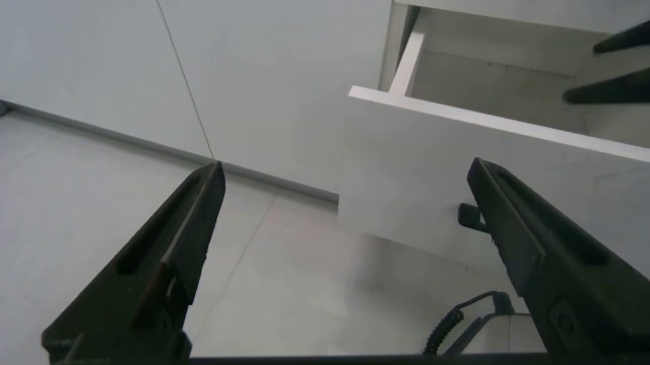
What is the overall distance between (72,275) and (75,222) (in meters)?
0.151

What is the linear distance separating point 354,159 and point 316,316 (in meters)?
0.465

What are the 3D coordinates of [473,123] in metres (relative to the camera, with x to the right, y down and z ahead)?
(0.129, -0.053, 0.284)

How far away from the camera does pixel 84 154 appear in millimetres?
985

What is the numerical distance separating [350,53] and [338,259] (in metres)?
0.465

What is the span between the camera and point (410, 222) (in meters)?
0.406

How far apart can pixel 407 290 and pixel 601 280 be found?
27.97 inches

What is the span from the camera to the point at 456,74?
0.630 metres

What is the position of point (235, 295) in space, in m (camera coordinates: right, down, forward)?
(-0.189, 0.243, 0.737)

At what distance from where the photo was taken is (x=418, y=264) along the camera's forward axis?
78.0 centimetres

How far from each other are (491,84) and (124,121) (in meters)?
0.834

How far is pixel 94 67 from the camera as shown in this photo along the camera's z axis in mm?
724

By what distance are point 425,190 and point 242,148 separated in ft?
1.664

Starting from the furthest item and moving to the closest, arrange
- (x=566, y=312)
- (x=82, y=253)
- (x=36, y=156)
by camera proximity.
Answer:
(x=36, y=156)
(x=82, y=253)
(x=566, y=312)

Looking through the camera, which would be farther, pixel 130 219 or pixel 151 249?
pixel 130 219

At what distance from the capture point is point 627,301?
70 millimetres

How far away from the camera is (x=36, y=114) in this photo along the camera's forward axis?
3.547 ft

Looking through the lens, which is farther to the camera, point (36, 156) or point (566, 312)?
point (36, 156)

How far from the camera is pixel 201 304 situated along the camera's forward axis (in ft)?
2.382

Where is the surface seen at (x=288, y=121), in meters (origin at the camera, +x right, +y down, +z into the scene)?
(-0.063, -0.125, 0.655)

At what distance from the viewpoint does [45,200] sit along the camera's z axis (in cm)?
89.0

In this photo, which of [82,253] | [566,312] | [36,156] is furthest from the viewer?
[36,156]

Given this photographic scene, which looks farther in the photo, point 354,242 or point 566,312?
point 354,242
